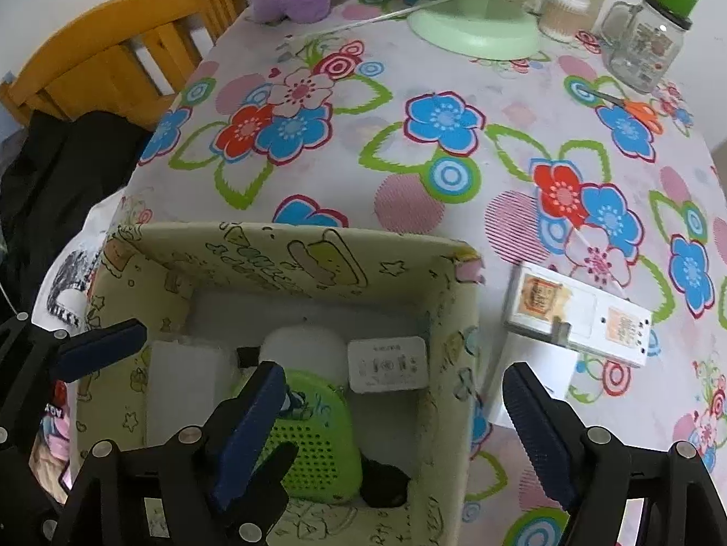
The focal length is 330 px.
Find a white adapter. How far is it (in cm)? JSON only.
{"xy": [388, 366], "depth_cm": 16.3}
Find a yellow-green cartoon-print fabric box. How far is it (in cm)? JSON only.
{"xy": [450, 357], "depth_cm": 12.6}
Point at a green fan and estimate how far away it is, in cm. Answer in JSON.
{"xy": [472, 26], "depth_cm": 30.4}
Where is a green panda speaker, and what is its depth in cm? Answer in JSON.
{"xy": [315, 456], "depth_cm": 16.6}
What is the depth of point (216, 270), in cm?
17.1
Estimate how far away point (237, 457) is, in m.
0.073
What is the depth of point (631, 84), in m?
0.307
